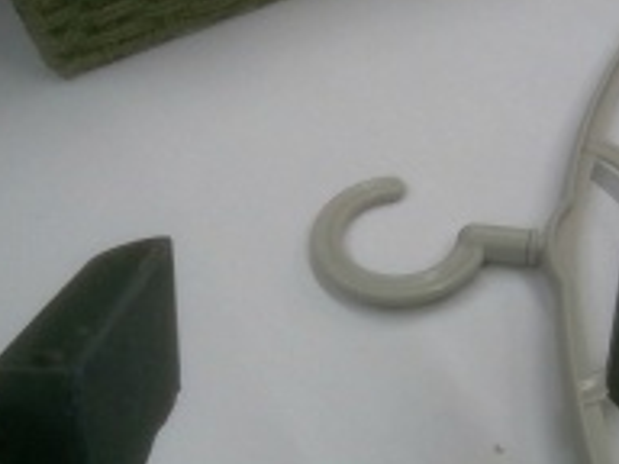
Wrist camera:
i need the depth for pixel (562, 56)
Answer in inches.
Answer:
It's roughly 13.0 in from the lens.
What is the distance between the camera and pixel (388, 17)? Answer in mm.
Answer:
Depth: 363 mm.
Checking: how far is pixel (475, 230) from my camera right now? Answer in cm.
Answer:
It's about 25.0 cm away.
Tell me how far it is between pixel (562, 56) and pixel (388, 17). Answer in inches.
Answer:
Just about 3.6 in.
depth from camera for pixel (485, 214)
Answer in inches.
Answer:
Close to 10.6 in.
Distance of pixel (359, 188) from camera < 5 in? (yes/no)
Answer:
no
